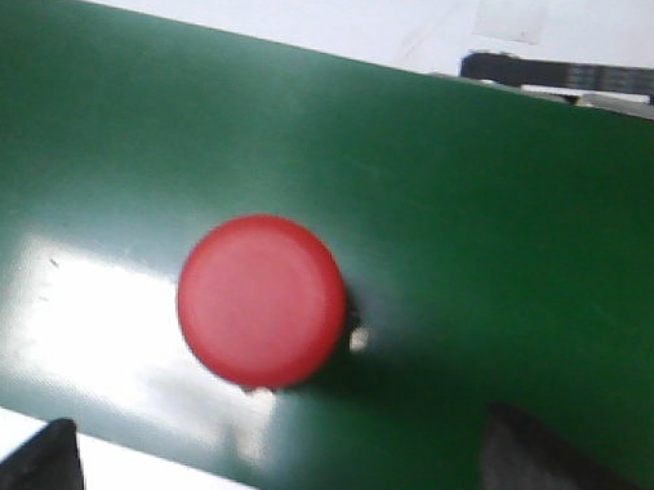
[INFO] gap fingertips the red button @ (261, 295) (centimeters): 3
